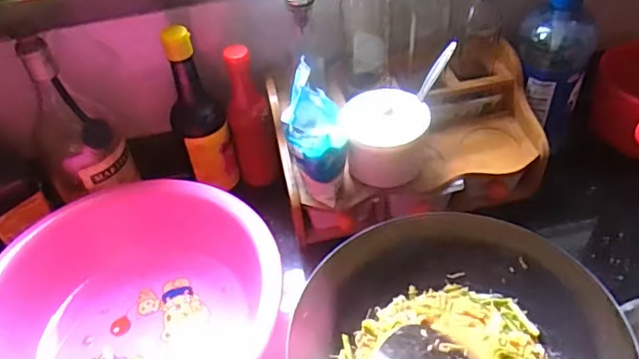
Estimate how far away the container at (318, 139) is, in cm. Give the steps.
Endpoints: (298, 64), (333, 207)
Physical size ≈ 16.8 cm
Size in the image = √((333 - 298)² + (207 - 64)²) = 147 px
Focal length ≈ 550 px
Depth = focal length · physical size / size in the image = 550 · 16.8 / 147 = 62.9 cm
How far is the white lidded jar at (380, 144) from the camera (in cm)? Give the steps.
Endpoints: (385, 88), (385, 188)
Physical size ≈ 11.7 cm
Size in the image = 188 - 88 = 100 px
Depth = focal length · physical size / size in the image = 550 · 11.7 / 100 = 64.3 cm
